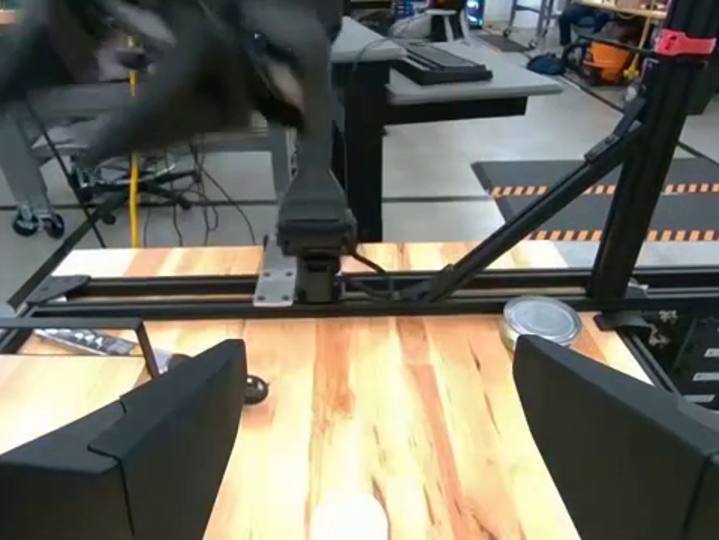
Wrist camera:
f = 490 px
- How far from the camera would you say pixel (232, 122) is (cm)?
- Somewhere near 22.8 centimetres.
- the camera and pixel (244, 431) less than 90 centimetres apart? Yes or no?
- yes
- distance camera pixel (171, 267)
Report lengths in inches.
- Close to 28.8 inches.
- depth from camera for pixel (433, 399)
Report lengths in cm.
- Depth: 51.4 centimetres.
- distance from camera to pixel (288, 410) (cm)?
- About 50.1 centimetres from the camera.
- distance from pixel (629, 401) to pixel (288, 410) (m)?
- I'd say 0.460 metres.
